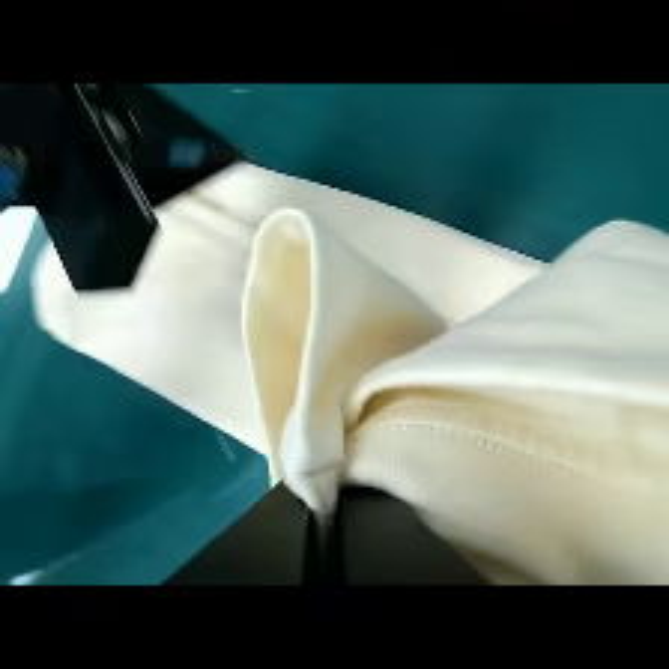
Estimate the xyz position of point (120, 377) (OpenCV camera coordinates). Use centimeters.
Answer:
(-12.2, 0.4, 49.3)

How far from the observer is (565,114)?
0.370 metres

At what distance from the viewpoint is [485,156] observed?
388 millimetres

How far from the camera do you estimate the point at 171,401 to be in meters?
0.471

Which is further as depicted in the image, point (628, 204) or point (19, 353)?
point (19, 353)

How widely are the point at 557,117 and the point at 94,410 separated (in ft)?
1.179

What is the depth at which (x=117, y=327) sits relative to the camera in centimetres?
48.6

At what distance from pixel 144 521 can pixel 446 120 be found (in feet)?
1.081

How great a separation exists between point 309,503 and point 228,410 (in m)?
0.316

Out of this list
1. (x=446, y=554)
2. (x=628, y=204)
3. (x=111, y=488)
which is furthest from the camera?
(x=111, y=488)

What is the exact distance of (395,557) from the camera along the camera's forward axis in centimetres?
11.2

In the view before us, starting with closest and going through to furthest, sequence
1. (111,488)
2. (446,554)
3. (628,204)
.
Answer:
(446,554)
(628,204)
(111,488)

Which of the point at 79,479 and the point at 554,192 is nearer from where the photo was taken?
the point at 554,192

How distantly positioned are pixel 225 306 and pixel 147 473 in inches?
5.26

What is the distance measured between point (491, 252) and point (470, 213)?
27mm

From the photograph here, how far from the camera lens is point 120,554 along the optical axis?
49.5cm

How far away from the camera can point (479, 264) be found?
38.0 centimetres

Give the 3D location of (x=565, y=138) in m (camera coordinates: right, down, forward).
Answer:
(0.148, -0.125, 0.370)

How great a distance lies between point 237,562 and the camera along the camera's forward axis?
0.367 feet

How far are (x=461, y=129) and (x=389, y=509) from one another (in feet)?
1.042

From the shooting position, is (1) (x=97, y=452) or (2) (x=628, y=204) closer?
(2) (x=628, y=204)

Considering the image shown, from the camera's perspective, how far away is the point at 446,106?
1.305 ft

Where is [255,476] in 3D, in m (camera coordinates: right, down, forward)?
(-0.023, 0.068, 0.447)
